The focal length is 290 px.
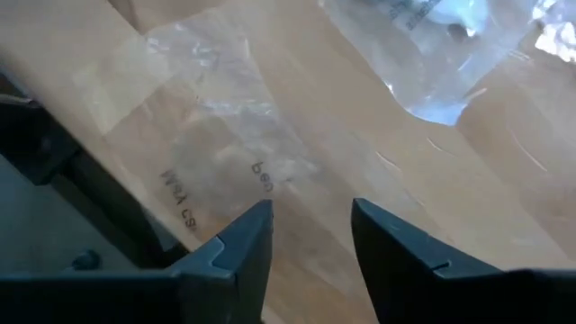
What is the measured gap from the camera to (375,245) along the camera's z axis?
0.08m

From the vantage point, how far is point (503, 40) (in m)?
0.16

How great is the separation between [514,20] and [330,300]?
0.608 ft

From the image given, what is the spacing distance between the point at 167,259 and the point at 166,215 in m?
0.02

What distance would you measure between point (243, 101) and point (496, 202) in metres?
0.15

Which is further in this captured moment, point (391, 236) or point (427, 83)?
point (427, 83)

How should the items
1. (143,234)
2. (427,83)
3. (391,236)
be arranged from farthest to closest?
(427,83)
(143,234)
(391,236)

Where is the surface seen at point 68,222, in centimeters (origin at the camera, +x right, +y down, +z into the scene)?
(-9.7, 2.6, 12.8)

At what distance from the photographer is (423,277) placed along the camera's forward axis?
61 millimetres

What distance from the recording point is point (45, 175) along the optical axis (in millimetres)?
124

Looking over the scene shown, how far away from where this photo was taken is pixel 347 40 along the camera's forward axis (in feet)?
0.49

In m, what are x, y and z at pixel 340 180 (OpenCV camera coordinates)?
(0.027, 0.009, 0.147)

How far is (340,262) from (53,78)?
15.8cm

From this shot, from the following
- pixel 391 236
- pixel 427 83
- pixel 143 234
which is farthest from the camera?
pixel 427 83

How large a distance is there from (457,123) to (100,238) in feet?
0.61

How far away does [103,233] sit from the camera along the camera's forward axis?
0.13 meters

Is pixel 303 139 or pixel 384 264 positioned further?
pixel 303 139

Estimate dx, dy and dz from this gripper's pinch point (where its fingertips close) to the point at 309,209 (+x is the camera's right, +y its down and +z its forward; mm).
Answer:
(0, 4, 35)

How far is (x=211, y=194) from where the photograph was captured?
0.451 feet

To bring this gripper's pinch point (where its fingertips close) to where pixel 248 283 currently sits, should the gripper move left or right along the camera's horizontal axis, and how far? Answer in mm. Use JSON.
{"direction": "left", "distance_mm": 19}

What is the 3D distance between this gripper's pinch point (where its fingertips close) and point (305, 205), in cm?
3.5

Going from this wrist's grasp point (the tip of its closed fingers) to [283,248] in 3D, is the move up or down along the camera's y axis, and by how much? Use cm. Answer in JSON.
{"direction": "down", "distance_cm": 2.3}

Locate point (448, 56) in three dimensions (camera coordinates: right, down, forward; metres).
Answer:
(0.088, -0.058, 0.158)

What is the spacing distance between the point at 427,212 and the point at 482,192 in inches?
1.37

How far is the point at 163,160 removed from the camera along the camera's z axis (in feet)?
0.44

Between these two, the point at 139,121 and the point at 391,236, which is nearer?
the point at 391,236

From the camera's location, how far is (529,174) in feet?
0.54
